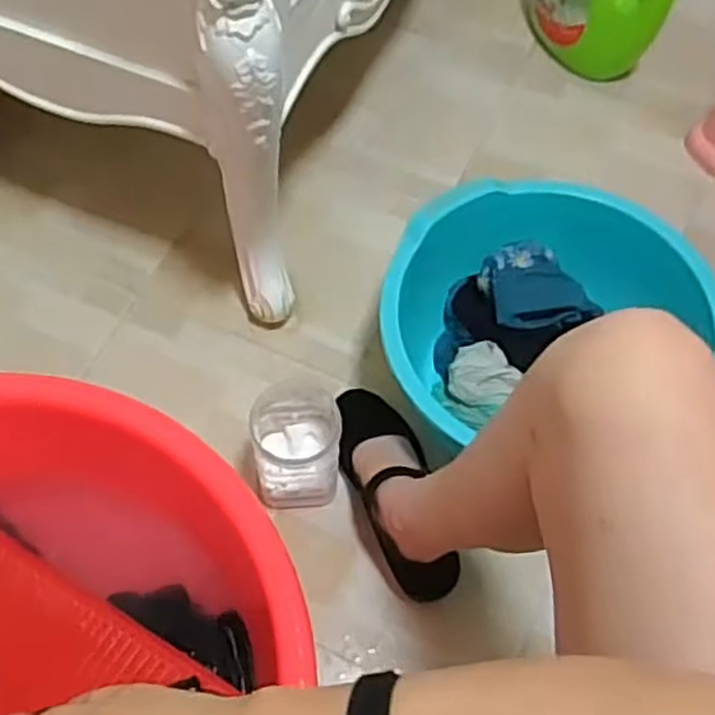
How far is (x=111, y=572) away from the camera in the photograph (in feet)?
3.411

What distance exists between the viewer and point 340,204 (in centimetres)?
106.9

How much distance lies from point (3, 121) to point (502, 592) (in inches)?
36.07

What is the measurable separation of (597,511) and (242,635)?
0.449 meters

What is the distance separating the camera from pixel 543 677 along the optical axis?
0.347 meters

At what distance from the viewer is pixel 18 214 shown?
110.5cm

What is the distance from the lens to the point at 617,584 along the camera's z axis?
417 millimetres

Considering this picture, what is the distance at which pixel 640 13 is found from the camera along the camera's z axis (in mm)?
1192

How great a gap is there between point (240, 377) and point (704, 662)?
703 mm

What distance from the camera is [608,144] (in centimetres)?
124.4

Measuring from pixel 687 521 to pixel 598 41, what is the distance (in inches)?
39.34

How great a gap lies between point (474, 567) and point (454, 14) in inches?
34.78

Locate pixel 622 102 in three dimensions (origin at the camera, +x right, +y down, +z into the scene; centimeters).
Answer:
(38.3, -36.1, 127.0)

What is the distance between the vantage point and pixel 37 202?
111.9cm

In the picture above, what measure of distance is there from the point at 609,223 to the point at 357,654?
0.546 m

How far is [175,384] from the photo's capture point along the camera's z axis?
3.255 feet

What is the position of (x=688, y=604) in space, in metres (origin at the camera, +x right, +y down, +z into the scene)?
(0.162, 0.126, 0.399)

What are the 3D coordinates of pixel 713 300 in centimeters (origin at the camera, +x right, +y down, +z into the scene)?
(36.2, -4.9, 87.2)
